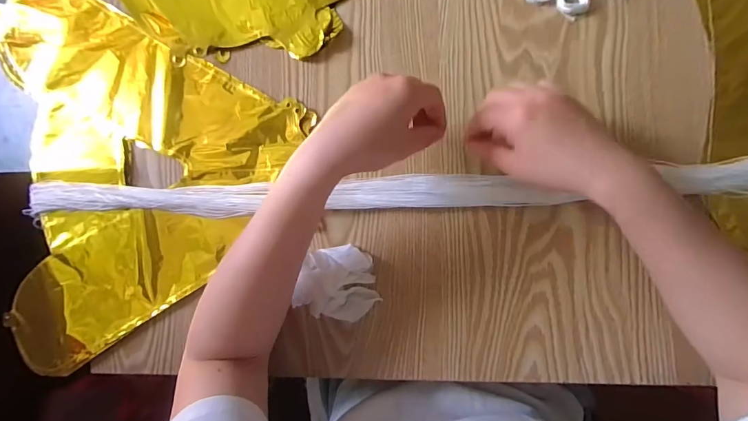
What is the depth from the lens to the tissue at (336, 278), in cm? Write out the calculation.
Edge pixels: (292, 299), (381, 299)
True size across the view ≈ 8.7 cm
Size in pixels = 381 - 292 = 89 px
Focal length ≈ 400 px
Depth = focal length × true size / size in pixels = 400 × 8.7 / 89 = 39.1 cm
